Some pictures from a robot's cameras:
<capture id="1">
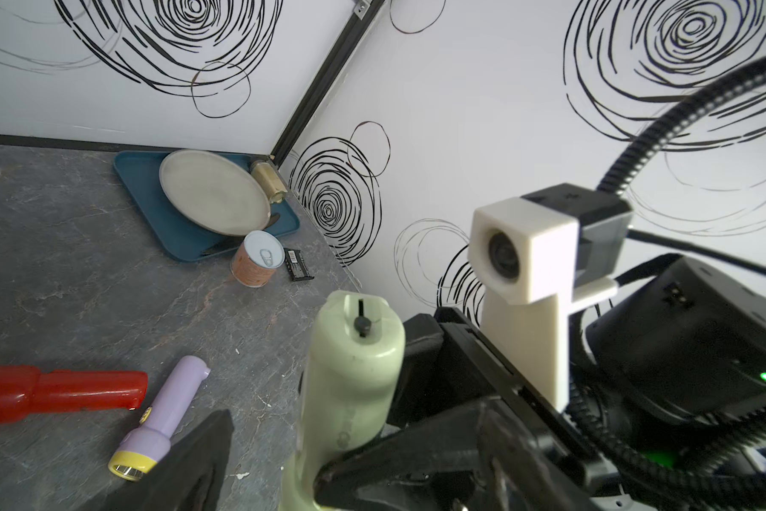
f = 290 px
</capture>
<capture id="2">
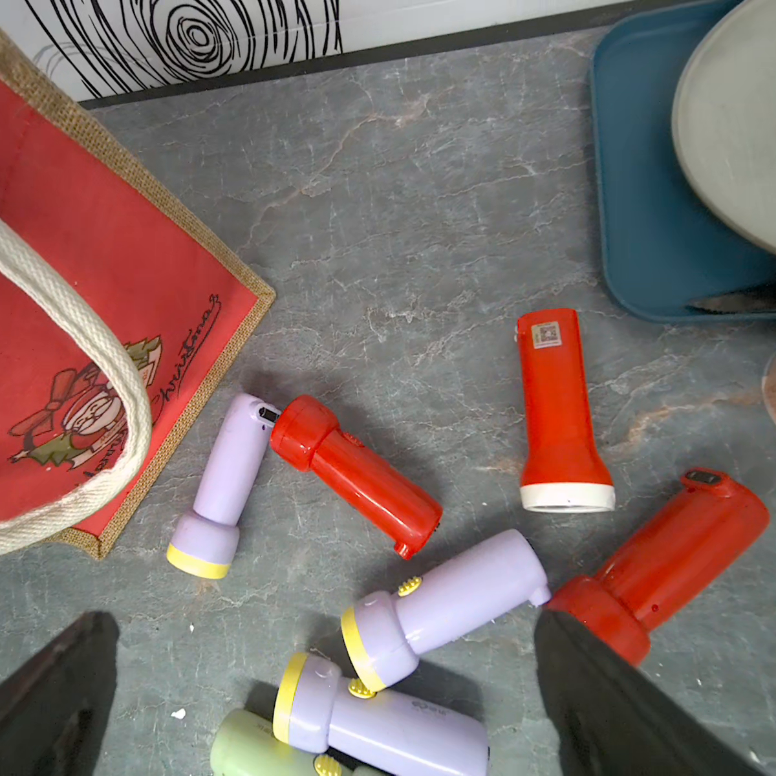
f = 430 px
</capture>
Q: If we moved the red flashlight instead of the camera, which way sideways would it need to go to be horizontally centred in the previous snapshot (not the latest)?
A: right
